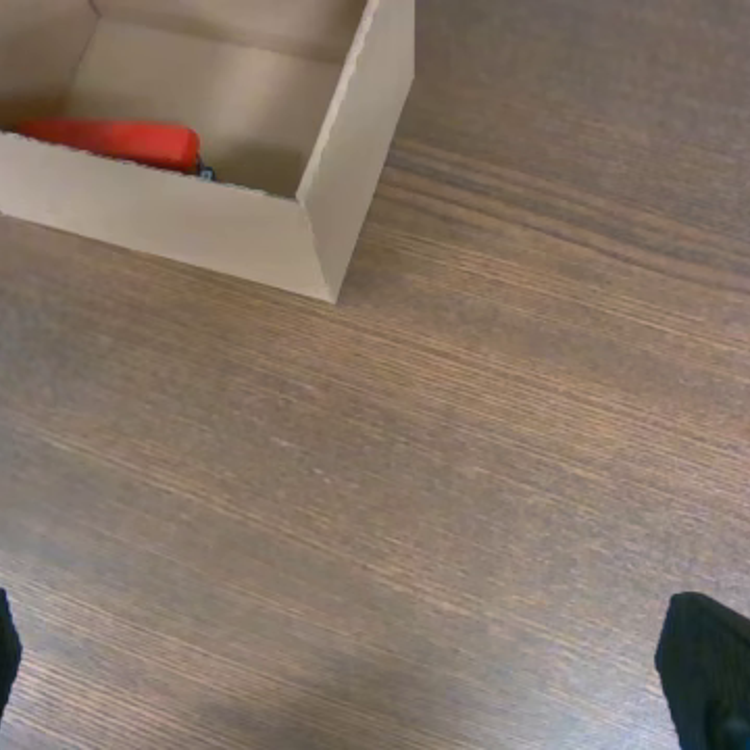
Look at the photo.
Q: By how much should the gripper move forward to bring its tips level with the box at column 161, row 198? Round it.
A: 21 centimeters
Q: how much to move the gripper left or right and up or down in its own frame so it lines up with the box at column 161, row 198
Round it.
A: 7 centimeters left / 2 centimeters up
